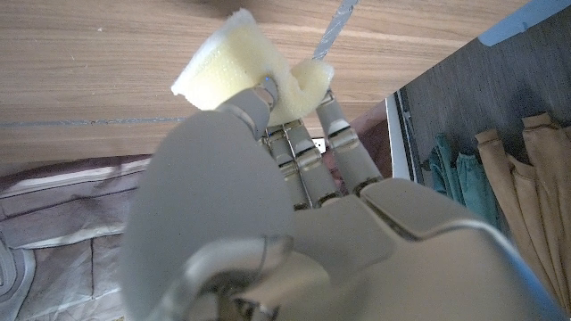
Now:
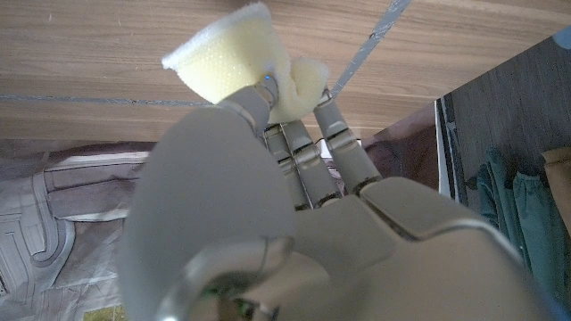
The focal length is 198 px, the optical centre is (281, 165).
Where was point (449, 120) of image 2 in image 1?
[405, 110]
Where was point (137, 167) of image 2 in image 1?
[102, 184]
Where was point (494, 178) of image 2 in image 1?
[442, 159]
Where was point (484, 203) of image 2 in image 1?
[435, 181]
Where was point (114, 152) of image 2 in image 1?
[73, 171]
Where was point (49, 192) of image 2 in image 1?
[0, 221]
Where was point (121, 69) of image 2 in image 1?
[77, 95]
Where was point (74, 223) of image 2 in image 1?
[33, 251]
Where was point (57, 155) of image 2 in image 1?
[5, 181]
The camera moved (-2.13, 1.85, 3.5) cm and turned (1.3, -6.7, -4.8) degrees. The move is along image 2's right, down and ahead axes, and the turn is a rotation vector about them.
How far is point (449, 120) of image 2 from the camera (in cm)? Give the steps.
In image 1: (405, 110)
Lens distortion: small
Without the rotation = (405, 110) rotated by (-1.3, 6.7, 4.8) degrees = (444, 123)
Disparity in x = 444 - 449 = -5 px, too small to triangulate
Depth by eye: about 160.4 cm
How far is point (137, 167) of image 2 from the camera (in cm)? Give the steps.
In image 1: (102, 184)
Lens distortion: small
Without the rotation = (102, 184) rotated by (-1.3, 6.7, 4.8) degrees = (139, 174)
Disparity in y = 174 - 167 = 7 px, too small to triangulate
Depth by eye: about 63.8 cm
